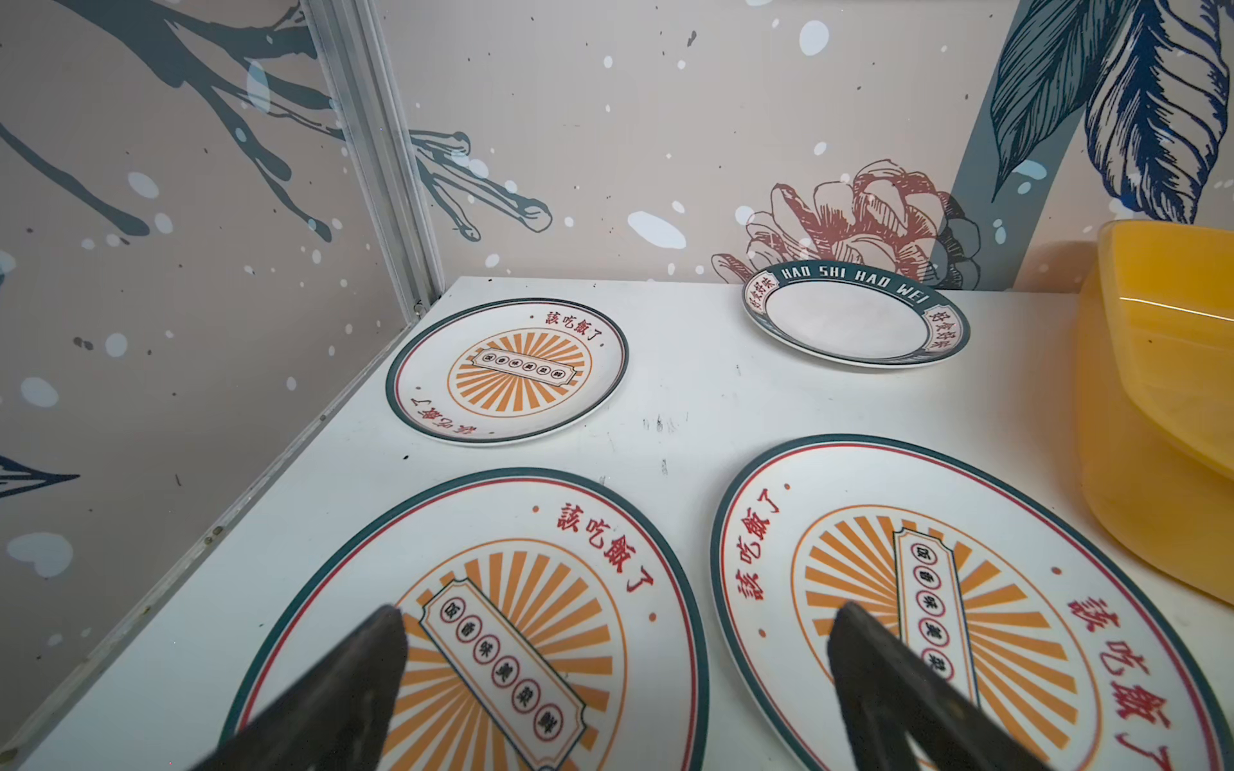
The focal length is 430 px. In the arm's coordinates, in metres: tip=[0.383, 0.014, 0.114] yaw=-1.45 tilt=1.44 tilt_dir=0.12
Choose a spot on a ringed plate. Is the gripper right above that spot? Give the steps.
Ringed plate: pixel (867, 520)
Where the gripper would land: below the image
Error right in the image ≈ 0.135 m
Error up in the image ≈ 0.099 m
Image right, in the arm's axes = (cos(yaw), sin(yaw)) = (cos(-1.45), sin(-1.45)) = (0.121, -0.993)
Image up, in the arm's axes = (-sin(yaw), cos(yaw)) = (0.993, 0.121)
Move = error right × image right + error up × image up = 0.135 × (0.121, -0.993) + 0.099 × (0.993, 0.121) = (0.115, -0.122) m
Target = tip + move = (0.383, 0.014) + (0.115, -0.122) = (0.498, -0.108) m
Distance to move = √(0.115² + (-0.122)²) = 0.168 m
Lined up (within 0.02 m)? 0.168 ≥ 0.02, so no
